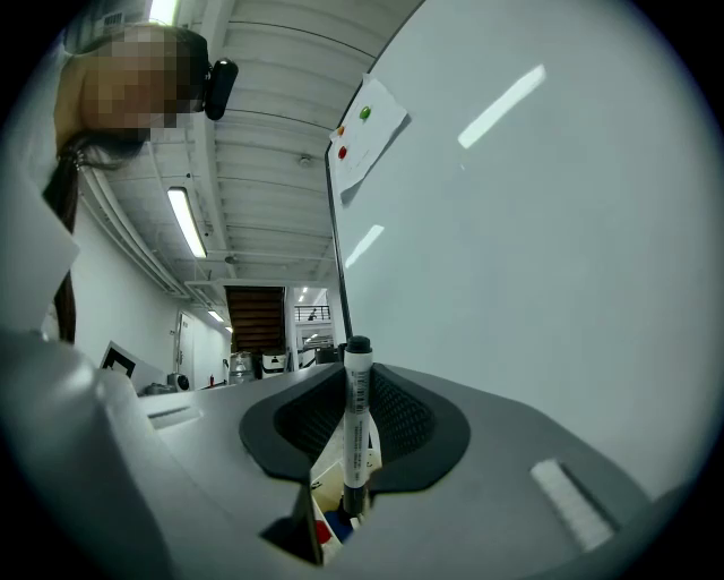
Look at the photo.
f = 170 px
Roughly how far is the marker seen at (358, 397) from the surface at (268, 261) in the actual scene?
It comes to 318.5 cm.
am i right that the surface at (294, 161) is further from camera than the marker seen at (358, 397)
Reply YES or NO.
YES
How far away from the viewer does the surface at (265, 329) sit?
It's about 386.2 cm away.
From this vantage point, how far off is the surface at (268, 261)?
Estimated at 277.3 cm.
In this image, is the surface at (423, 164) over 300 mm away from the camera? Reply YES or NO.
NO
